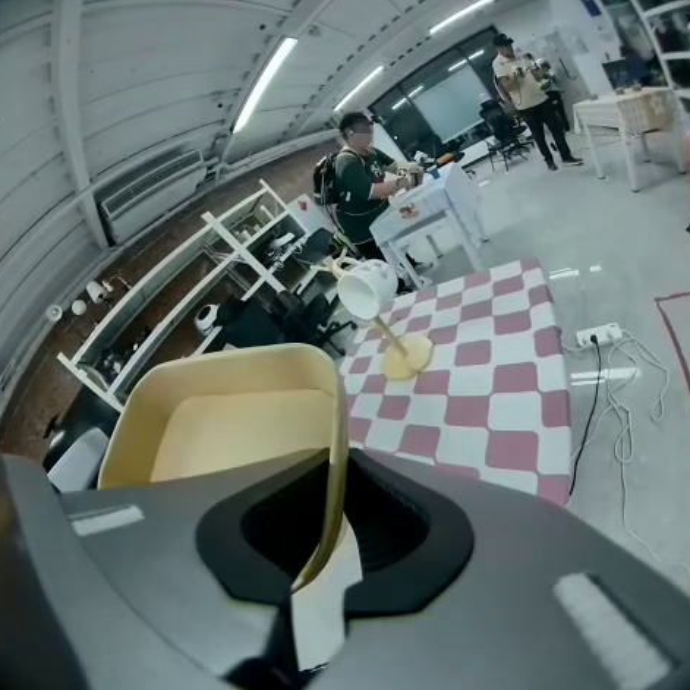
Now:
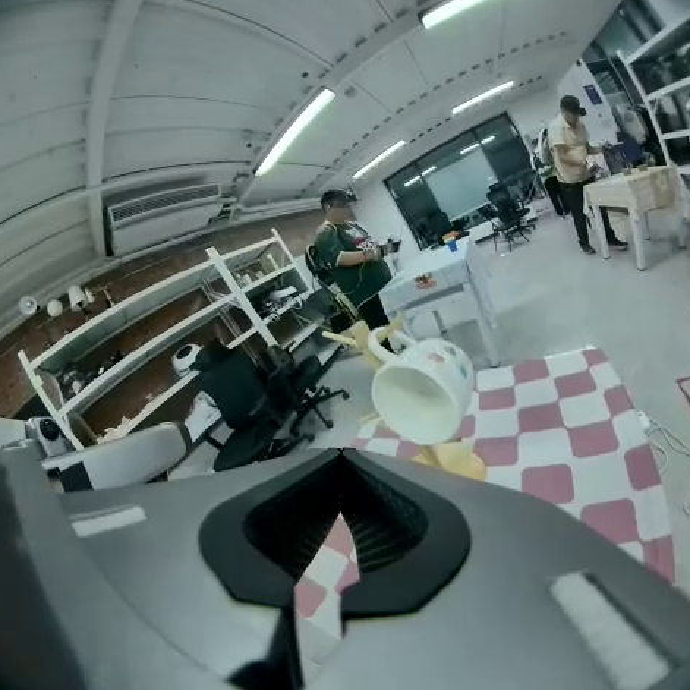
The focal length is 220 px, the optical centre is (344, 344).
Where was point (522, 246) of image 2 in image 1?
[519, 165]
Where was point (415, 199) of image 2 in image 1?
[405, 123]
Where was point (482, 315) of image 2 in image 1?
[467, 239]
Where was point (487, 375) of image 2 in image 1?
[445, 286]
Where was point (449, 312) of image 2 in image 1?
[440, 238]
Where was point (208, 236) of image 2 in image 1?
[200, 201]
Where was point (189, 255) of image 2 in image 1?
[186, 224]
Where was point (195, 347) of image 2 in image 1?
[213, 307]
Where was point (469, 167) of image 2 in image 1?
[460, 84]
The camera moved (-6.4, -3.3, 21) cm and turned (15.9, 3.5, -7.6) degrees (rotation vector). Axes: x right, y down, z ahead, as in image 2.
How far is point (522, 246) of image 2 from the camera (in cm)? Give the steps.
Match in image 1: (519, 165)
Lens distortion: too large to triangulate
Depth by eye: about 278.8 cm
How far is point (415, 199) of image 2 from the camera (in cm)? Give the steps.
Match in image 1: (405, 123)
Lens distortion: too large to triangulate
Depth by eye: about 447.1 cm
